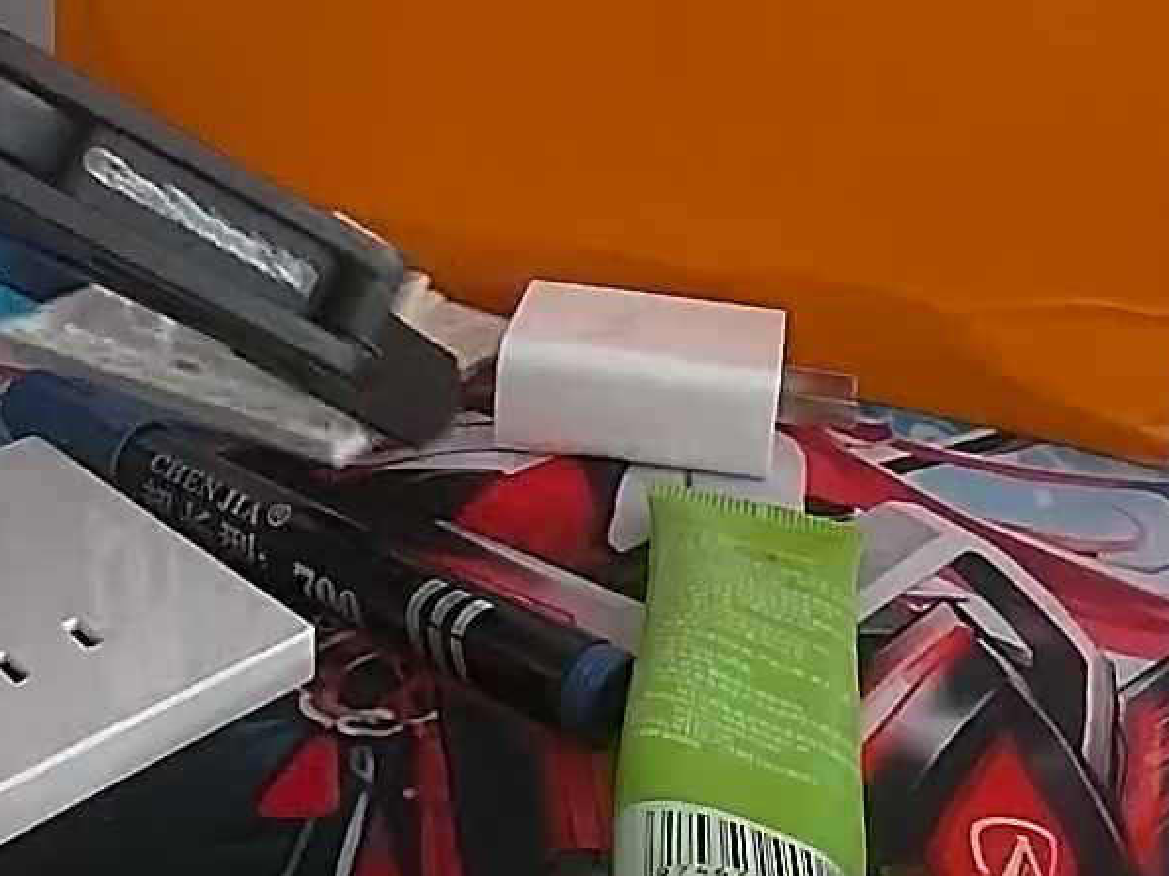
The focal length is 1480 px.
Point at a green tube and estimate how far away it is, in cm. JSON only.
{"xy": [742, 827], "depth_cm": 13.1}
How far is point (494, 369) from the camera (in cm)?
27.9
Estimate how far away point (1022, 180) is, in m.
0.274
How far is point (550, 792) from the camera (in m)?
0.194
